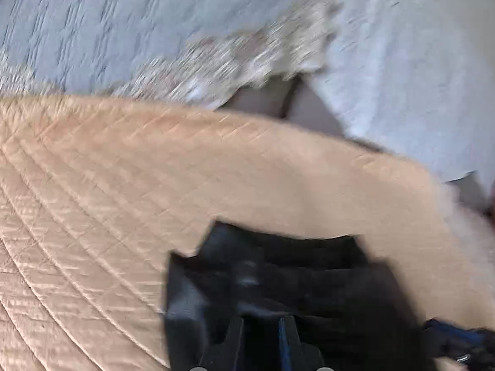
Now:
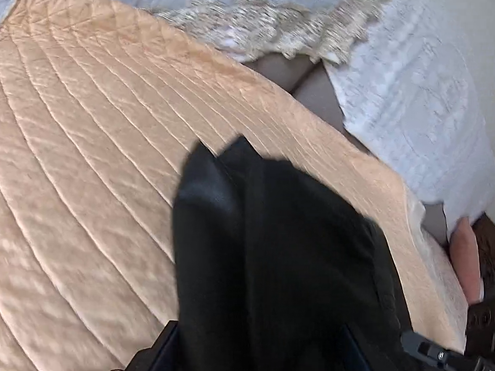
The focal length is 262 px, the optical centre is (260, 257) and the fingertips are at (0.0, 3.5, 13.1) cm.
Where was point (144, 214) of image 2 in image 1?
[142, 336]
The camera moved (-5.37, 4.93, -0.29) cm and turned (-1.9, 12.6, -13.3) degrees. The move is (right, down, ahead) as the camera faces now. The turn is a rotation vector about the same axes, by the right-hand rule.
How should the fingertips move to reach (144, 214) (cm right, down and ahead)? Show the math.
Match in image 1: (142, 336)
Lens distortion: too large to triangulate
Depth by eye ≈ 13.9 cm
Right of the camera ≈ -6.7 cm
Down from the camera ≈ -2.5 cm
Offset = (right, down, depth) - fingertips = (-6.7, -2.5, 13.9) - (0.0, 3.5, 13.1) = (-6.7, -6.0, 0.8) cm
Would closing now pinch that exact spot? no
